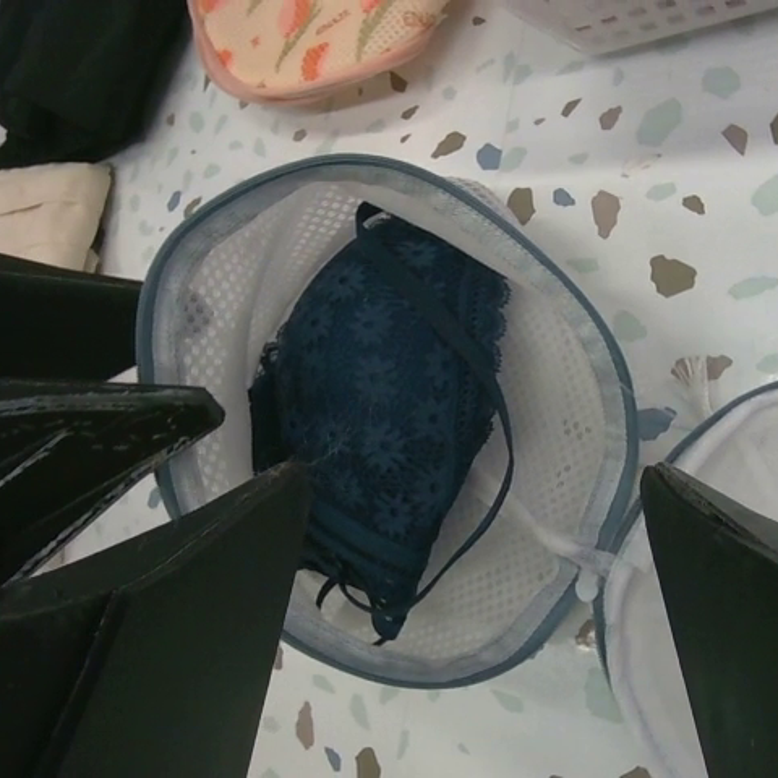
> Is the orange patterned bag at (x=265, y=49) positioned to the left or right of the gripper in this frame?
Left
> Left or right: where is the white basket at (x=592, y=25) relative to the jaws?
Right
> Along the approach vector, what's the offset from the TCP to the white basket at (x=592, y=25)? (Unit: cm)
17.8 cm
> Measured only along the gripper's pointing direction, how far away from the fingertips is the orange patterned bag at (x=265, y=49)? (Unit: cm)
28.0 cm
